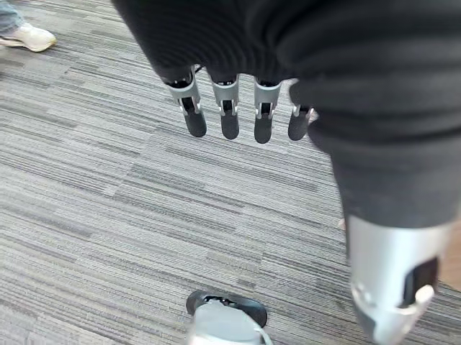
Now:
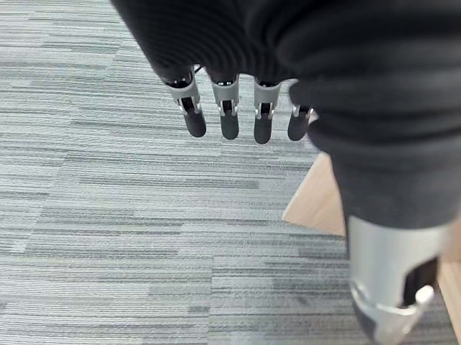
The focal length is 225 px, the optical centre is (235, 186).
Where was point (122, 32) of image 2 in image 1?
hidden
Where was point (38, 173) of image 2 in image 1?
[134, 135]
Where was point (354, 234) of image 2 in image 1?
on the gripper
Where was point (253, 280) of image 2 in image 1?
[298, 273]
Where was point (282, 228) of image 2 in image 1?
[334, 234]
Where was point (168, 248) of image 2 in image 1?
[228, 223]
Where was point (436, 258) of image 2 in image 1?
on the gripper
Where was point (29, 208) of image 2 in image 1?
[122, 161]
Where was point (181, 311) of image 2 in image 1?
[230, 280]
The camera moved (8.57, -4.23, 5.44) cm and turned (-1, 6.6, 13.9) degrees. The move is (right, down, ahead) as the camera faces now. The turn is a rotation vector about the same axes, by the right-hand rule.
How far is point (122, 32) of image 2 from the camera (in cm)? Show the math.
Same point in image 1: hidden, so can't triangulate
Depth by eye ≈ 79.2 cm
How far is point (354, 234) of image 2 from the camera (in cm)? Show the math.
Same point in image 1: it moves with the camera, so can't triangulate
Depth by eye ≈ 7.0 cm
